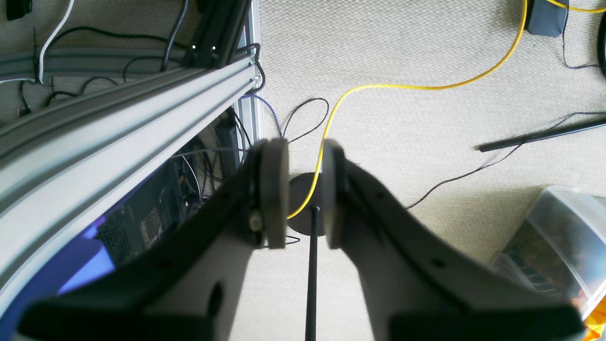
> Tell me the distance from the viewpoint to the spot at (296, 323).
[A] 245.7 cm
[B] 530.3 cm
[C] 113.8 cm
[C] 113.8 cm
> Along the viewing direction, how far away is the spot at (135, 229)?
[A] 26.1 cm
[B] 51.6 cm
[B] 51.6 cm
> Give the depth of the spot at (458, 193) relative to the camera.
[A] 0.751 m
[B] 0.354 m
[A] 0.751 m
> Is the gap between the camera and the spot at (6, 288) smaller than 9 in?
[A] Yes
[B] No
[A] Yes
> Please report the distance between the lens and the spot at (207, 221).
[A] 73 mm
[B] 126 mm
[A] 73 mm
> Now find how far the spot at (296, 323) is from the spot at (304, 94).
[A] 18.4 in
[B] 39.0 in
[B] 39.0 in
